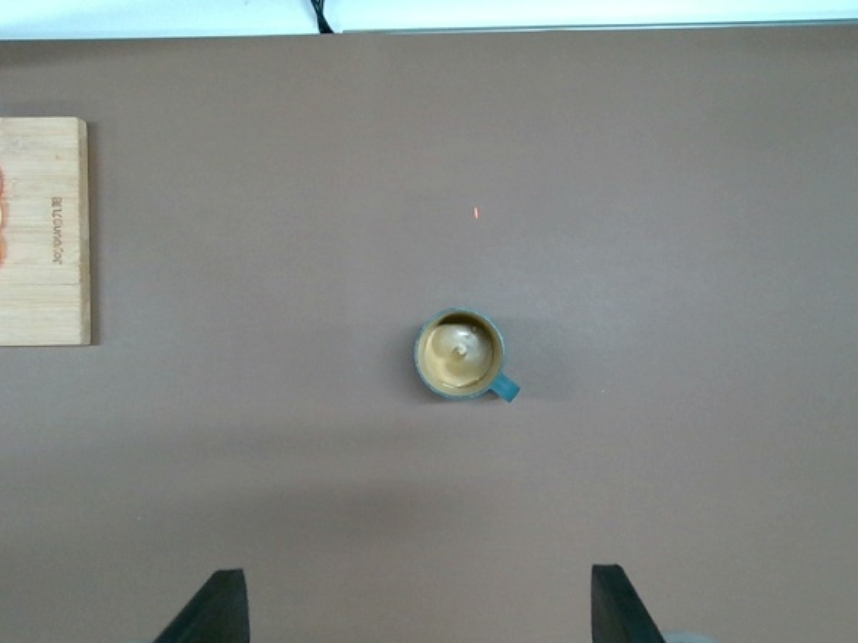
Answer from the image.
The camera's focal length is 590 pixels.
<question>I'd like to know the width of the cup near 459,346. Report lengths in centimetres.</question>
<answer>Around 9 centimetres</answer>
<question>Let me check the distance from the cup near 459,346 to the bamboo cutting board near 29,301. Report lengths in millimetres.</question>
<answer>Around 460 millimetres</answer>
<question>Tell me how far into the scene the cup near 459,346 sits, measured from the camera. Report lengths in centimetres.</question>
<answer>Around 63 centimetres</answer>
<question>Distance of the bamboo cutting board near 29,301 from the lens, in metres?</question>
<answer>Around 0.61 metres</answer>
